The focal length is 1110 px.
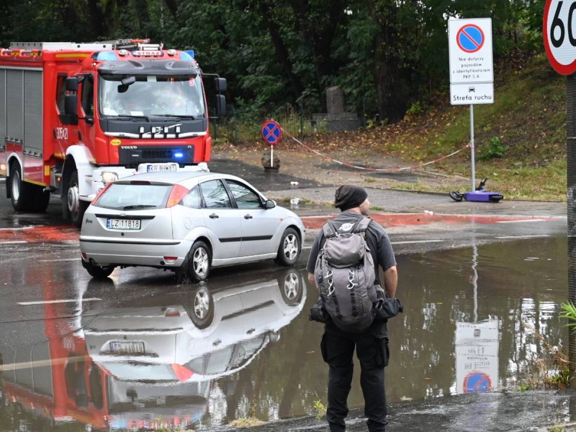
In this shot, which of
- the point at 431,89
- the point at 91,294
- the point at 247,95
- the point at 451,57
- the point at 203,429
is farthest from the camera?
the point at 247,95

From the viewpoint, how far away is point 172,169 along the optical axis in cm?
2077

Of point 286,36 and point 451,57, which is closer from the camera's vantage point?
point 451,57

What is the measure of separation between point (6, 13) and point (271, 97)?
2528cm

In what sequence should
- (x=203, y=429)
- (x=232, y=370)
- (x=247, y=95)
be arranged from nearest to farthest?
(x=203, y=429), (x=232, y=370), (x=247, y=95)

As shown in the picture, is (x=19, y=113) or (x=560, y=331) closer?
(x=560, y=331)

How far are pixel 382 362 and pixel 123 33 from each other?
4919 cm

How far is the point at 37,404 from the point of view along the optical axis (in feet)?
28.4

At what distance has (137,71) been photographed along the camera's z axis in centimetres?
2080

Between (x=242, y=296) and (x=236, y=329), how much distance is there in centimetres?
218

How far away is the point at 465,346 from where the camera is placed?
34.1 feet

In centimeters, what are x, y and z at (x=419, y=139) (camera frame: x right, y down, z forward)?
(417, -242, 3474)

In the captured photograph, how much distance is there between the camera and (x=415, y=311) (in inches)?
485

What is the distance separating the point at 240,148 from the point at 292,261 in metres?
20.9

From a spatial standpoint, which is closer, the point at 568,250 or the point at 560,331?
the point at 568,250

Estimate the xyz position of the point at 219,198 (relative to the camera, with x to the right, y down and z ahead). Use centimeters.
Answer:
(-96, -25, 1553)

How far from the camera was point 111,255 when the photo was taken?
48.2 ft

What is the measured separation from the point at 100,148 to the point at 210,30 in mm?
26948

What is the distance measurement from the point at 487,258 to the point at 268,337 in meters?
6.07

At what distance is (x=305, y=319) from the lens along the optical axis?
12132 millimetres

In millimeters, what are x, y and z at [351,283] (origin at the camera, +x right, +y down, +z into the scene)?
(392, 417, 6810)

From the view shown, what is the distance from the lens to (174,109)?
21192 mm

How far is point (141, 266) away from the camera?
15054 millimetres
